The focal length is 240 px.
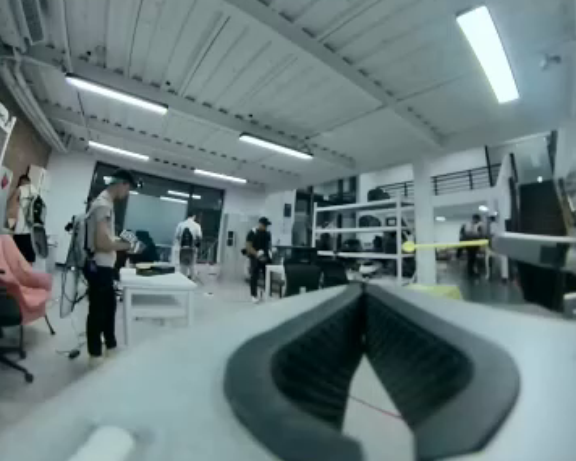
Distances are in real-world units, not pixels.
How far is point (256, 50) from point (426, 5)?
1.616 meters

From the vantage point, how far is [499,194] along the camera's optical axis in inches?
174.60

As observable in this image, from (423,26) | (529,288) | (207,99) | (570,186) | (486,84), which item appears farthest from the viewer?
(570,186)

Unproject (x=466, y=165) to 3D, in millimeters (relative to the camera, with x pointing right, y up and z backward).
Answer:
(5749, 1896, -6321)

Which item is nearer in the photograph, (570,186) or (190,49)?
(190,49)

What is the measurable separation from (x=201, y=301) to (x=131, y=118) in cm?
338.9

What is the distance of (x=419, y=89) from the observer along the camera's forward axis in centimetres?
215.3

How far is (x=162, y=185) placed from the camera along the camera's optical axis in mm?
6135

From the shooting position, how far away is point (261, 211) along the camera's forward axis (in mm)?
6741

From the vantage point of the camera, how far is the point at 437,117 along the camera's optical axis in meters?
2.658

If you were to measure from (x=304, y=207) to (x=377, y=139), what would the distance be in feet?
9.424

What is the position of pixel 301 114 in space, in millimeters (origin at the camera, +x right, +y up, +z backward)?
(140, 1605, -3146)

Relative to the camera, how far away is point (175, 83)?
2.684m

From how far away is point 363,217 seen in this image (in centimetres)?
418.4

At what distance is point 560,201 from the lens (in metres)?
3.956

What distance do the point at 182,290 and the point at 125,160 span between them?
4908 millimetres

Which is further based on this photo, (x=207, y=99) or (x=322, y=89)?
(x=207, y=99)

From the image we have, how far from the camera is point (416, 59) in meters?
1.691

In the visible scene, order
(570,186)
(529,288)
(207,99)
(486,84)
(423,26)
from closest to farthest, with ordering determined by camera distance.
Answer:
(529,288) < (423,26) < (486,84) < (207,99) < (570,186)

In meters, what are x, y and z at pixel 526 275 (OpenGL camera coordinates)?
(0.278, -0.075, -0.213)

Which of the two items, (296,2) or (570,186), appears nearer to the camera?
(296,2)

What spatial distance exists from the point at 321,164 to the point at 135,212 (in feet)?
15.620

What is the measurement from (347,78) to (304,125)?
1.600 metres
